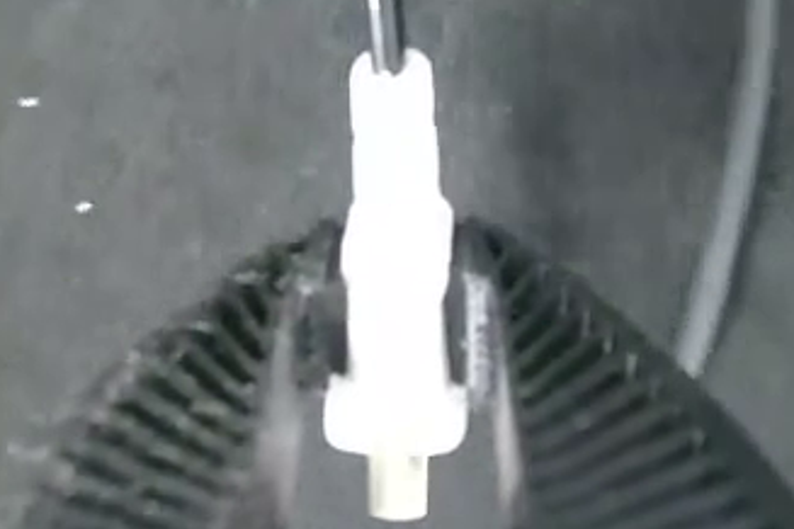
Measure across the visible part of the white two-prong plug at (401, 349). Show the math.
Actual size ~ 5.3 cm
Edge pixels: (389, 520), (422, 53)
Apparent size = sqrt((422 - 389)**2 + (520 - 53)**2) = 468 px
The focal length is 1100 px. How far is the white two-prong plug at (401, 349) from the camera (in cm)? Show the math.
Depth = focal length * actual size / apparent size = 1100 * 5.3 / 468 = 12.5 cm
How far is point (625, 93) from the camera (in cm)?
13.9
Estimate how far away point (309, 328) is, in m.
0.118
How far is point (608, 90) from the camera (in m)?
0.139
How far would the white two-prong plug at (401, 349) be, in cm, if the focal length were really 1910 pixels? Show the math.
Depth = focal length * actual size / apparent size = 1910 * 5.3 / 468 = 21.6 cm
